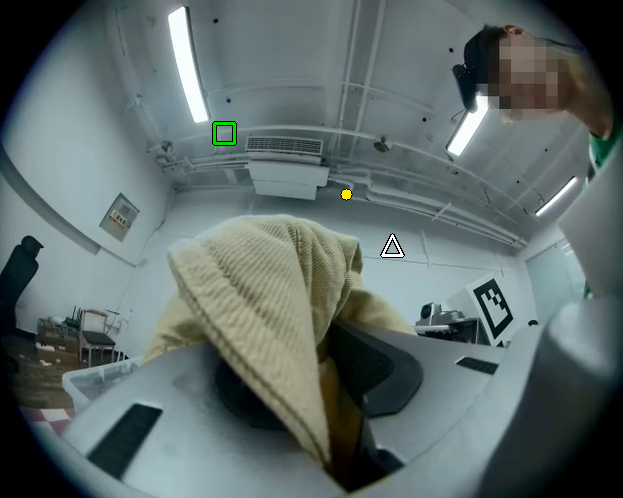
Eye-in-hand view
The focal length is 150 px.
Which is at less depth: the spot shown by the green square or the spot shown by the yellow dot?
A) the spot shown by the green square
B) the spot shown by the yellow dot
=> A
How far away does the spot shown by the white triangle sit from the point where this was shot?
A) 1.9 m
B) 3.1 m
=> A
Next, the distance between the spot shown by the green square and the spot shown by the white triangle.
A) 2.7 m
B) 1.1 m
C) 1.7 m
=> A
